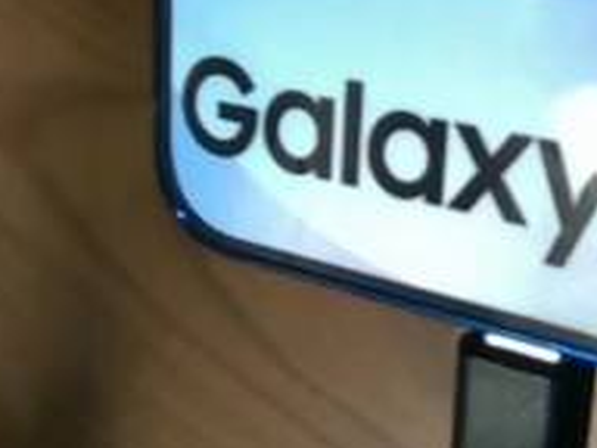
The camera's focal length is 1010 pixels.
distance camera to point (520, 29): 7 centimeters.
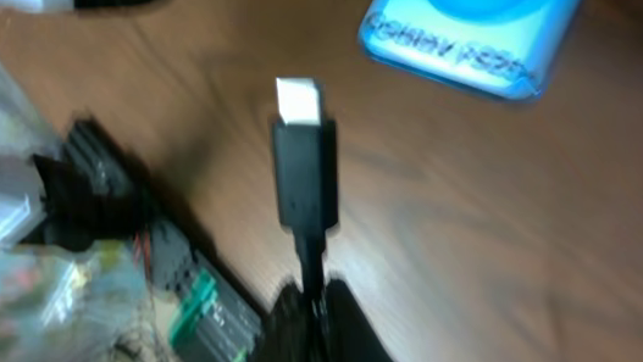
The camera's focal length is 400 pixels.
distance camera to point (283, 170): 9 centimeters.
